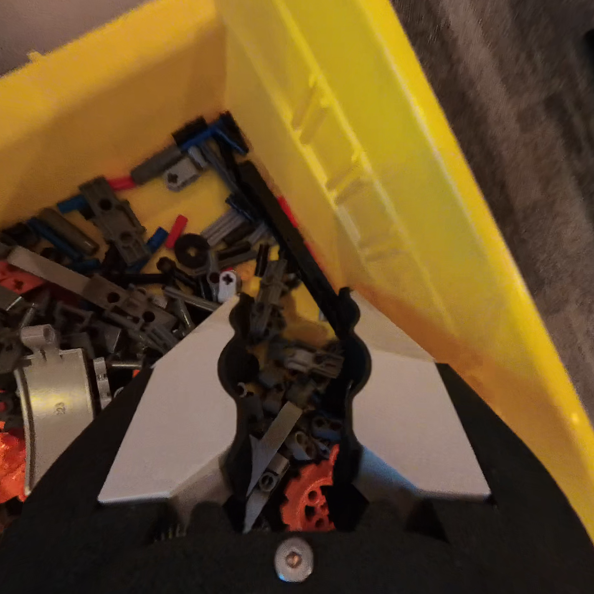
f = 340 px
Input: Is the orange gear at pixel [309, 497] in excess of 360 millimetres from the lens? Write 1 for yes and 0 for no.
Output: 0
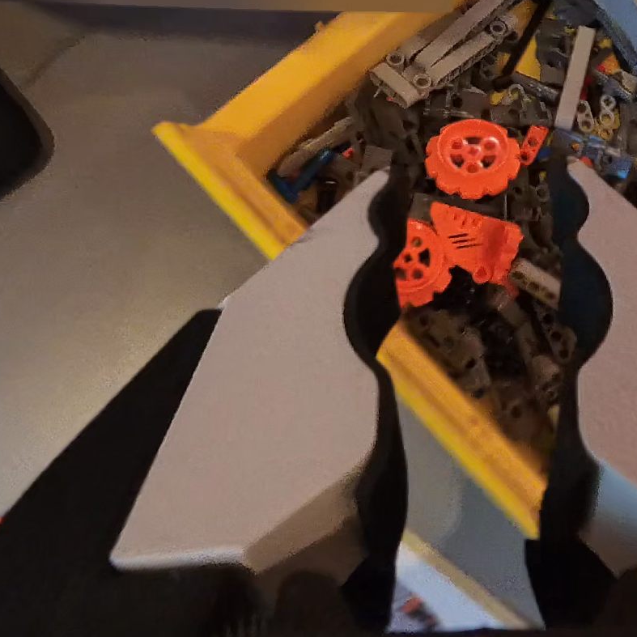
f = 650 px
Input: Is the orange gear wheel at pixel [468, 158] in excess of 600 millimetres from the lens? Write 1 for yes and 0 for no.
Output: 0
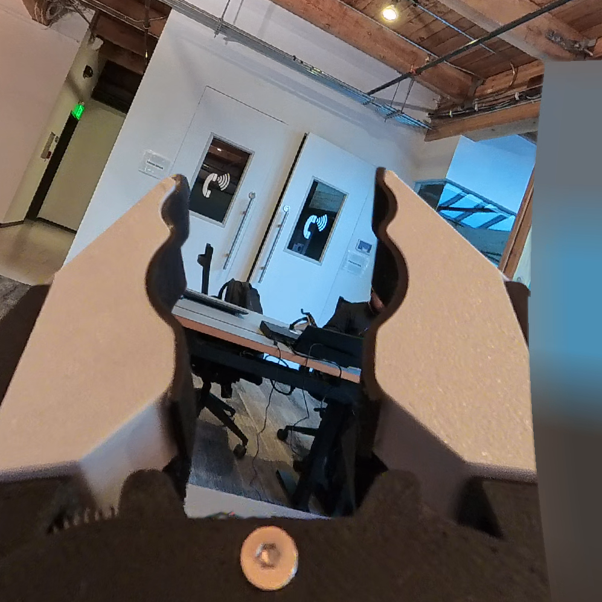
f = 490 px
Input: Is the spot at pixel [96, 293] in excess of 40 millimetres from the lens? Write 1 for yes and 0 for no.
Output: 1
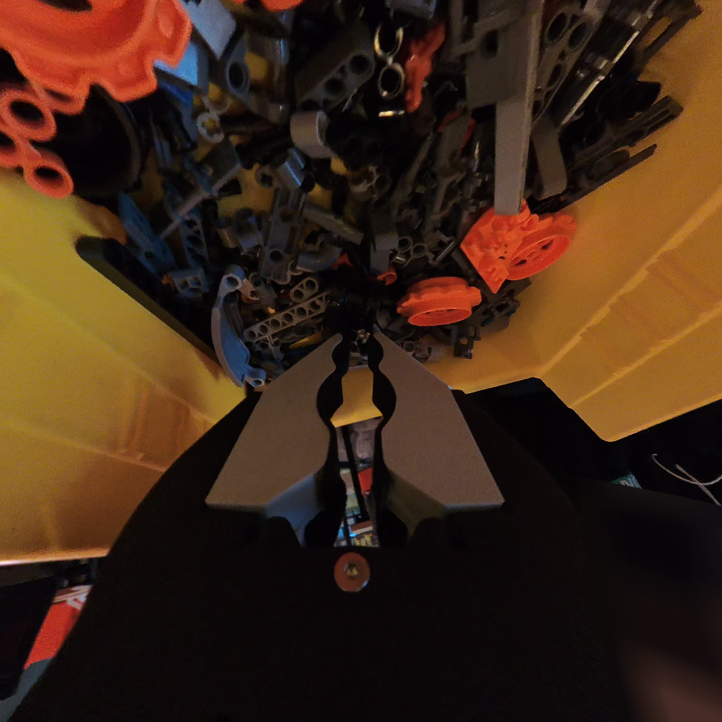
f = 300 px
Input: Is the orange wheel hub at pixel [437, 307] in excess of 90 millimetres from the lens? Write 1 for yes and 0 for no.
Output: 1
